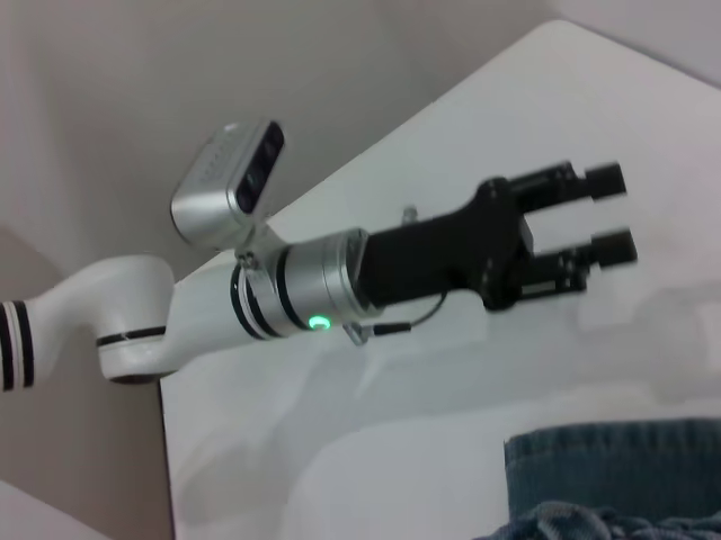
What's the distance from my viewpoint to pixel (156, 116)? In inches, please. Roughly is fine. Approx. 45 inches.
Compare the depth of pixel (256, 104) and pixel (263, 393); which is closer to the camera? Pixel (263, 393).
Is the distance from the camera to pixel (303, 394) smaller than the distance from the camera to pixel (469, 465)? Nope.
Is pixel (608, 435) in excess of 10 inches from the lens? Yep.
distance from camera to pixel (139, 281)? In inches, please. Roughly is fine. Approx. 18 inches.
